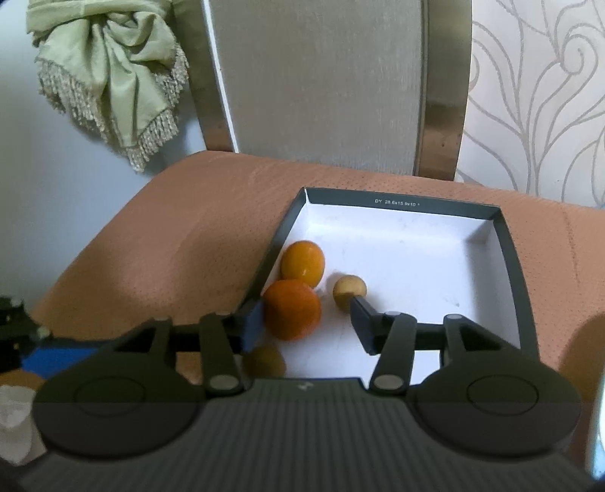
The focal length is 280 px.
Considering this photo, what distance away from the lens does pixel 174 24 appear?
292 mm

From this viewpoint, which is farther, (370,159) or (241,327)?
(370,159)

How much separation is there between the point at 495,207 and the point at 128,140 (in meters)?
0.446

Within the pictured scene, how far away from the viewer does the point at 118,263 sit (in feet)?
0.810

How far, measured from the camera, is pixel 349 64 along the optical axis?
0.296 meters

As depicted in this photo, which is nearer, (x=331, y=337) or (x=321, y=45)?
(x=331, y=337)

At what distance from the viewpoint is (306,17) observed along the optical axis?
267mm

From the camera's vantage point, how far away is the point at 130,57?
0.273 m

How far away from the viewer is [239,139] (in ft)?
1.386

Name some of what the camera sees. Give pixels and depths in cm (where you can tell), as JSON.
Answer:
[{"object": "yellow-orange fruit", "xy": [303, 264], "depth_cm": 19.2}, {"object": "orange", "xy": [292, 314], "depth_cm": 15.5}, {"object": "small tan fruit", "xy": [350, 290]}, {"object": "small dull yellow-green fruit", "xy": [265, 361], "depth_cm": 14.9}, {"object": "box", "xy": [397, 203], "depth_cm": 22.2}]

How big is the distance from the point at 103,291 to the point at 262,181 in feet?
0.725

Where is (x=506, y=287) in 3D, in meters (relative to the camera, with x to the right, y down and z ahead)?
(0.139, 0.037, 0.157)

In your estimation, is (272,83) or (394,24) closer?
(394,24)

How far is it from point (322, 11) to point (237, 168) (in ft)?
0.769

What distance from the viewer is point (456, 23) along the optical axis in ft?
0.688

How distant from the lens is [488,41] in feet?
0.805

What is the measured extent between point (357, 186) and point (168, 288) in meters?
0.215

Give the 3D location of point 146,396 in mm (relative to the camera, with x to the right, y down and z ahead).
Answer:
(-34, 35, 45)
